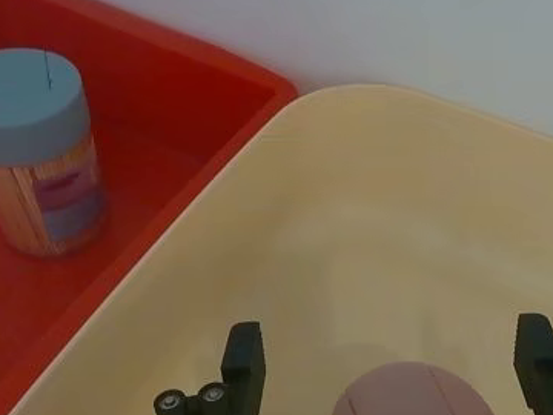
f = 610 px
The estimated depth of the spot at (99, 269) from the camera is 28 centimeters.
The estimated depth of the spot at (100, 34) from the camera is 30 centimeters.
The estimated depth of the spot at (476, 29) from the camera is 23 centimeters.
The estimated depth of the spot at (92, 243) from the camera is 29 centimeters.
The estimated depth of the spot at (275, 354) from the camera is 25 centimeters.
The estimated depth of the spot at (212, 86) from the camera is 29 centimeters.
